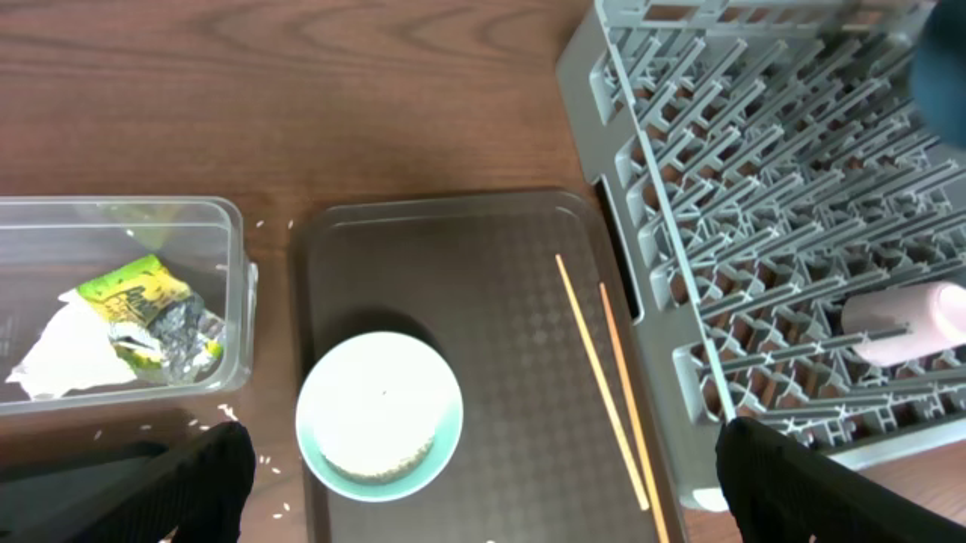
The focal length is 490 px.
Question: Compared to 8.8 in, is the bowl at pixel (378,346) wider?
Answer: No

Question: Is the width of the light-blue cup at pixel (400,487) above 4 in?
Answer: Yes

